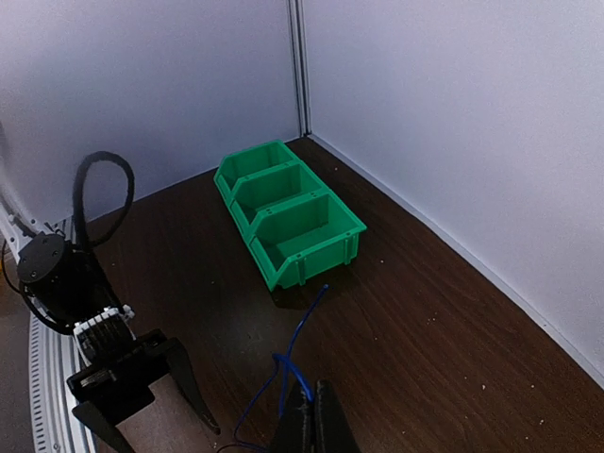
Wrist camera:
### What is the depth value of the surface at <131, 66>?
A. 101 cm
B. 61 cm
B. 61 cm

### What is the depth value of the surface at <423, 310>?
A. 48 cm
B. 26 cm
A. 48 cm

### What is the depth value of the surface at <178, 314>?
A. 35 cm
B. 100 cm
C. 50 cm
D. 71 cm
C. 50 cm

### What is the depth value of the surface at <64, 96>?
A. 171 cm
B. 32 cm
C. 97 cm
D. 55 cm
D. 55 cm

### What is the depth value of the surface at <308, 176>?
A. 14 cm
B. 30 cm
C. 64 cm
C. 64 cm

### What is the depth value of the surface at <522, 186>?
A. 19 cm
B. 42 cm
B. 42 cm

### Along the viewing direction, how far away is the surface at <371, 334>?
A. 29 cm
B. 73 cm
C. 46 cm
C. 46 cm

### If you stretched a string from the surface at <371, 334> straight to the surface at <308, 176>, how long would it be?
A. 68 cm
B. 33 cm
B. 33 cm

